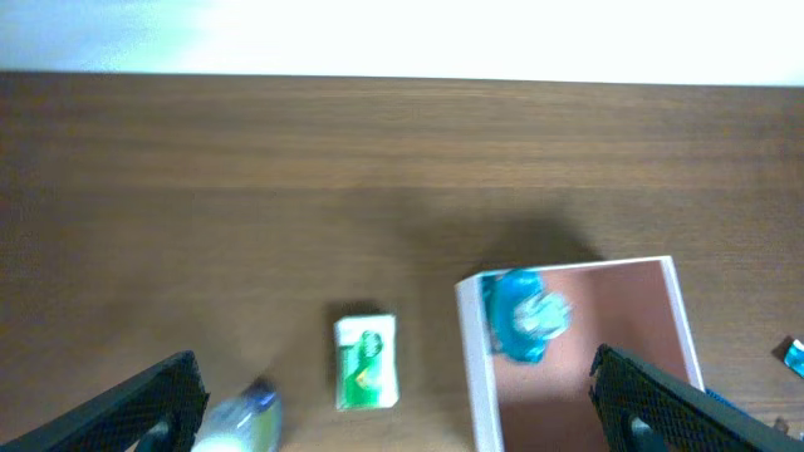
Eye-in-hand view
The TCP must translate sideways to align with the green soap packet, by 36 mm to the left.
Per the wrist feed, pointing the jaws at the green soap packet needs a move down.
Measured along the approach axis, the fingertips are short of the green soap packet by 224 mm.
